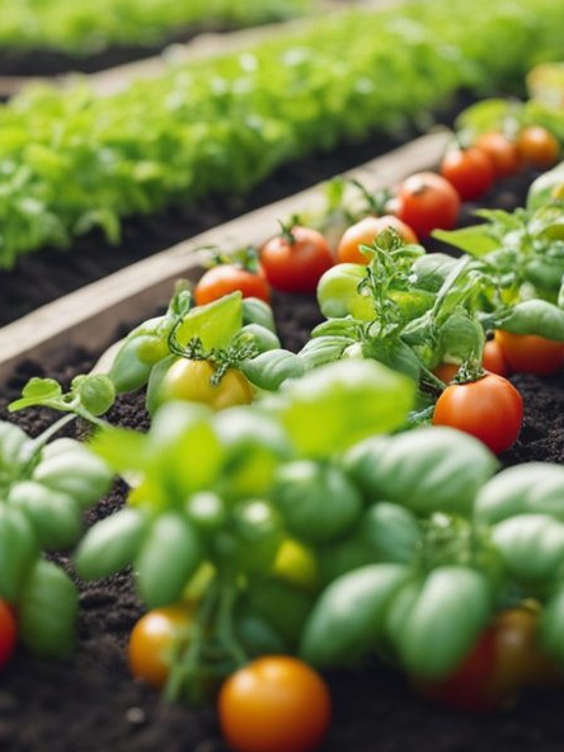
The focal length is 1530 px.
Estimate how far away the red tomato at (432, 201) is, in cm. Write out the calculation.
Opposite edges: (426, 171), (426, 237)
Physical span: about 16.5 cm
Apparent span = 237 - 171 = 66 px
Depth = focal length * physical span / apparent span = 1530 * 16.5 / 66 = 382.5 cm
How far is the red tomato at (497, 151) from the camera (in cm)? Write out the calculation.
Opposite edges: (483, 133), (514, 173)
Physical span: about 15.5 cm
Apparent span = sqrt((514 - 483)^2 + (173 - 133)^2) = 51 px
Depth = focal length * physical span / apparent span = 1530 * 15.5 / 51 = 465.0 cm
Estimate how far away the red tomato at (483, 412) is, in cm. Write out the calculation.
Opposite edges: (441, 392), (521, 430)
Physical span: about 15.4 cm
Apparent span = sqrt((521 - 441)^2 + (430 - 392)^2) = 89 px
Depth = focal length * physical span / apparent span = 1530 * 15.4 / 89 = 264.7 cm
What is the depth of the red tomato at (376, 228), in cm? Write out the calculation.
Opposite edges: (337, 259), (410, 227)
Physical span: about 18.1 cm
Apparent span = sqrt((410 - 337)^2 + (259 - 227)^2) = 80 px
Depth = focal length * physical span / apparent span = 1530 * 18.1 / 80 = 346.2 cm
